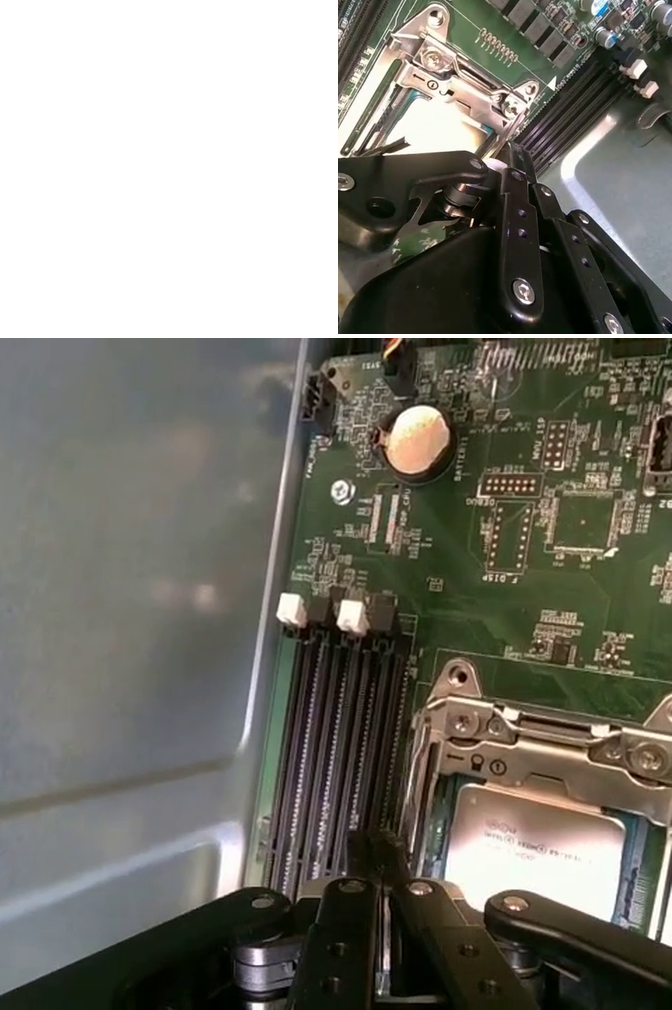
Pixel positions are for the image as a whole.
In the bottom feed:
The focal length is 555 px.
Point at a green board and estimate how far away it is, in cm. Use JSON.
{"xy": [583, 548], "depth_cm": 14.4}
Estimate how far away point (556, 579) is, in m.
0.147
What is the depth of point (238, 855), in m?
0.188
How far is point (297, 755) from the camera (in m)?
0.177
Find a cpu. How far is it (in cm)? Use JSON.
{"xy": [541, 847], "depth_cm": 14.1}
